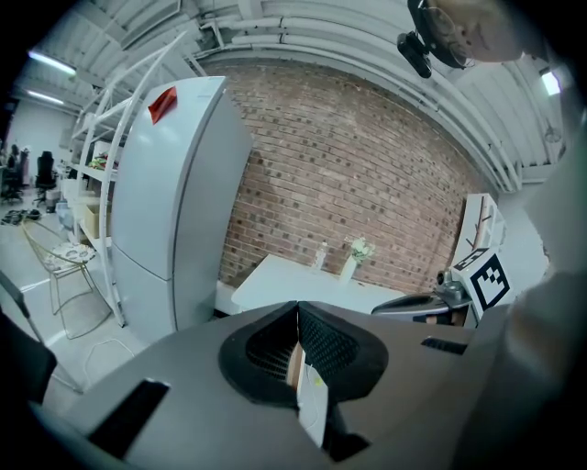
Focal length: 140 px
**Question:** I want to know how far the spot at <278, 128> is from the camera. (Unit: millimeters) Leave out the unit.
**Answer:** 883

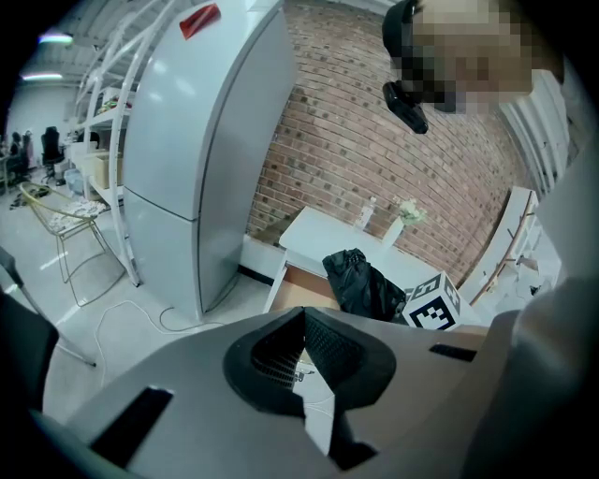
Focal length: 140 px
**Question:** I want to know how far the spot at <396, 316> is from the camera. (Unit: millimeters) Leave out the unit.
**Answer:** 212

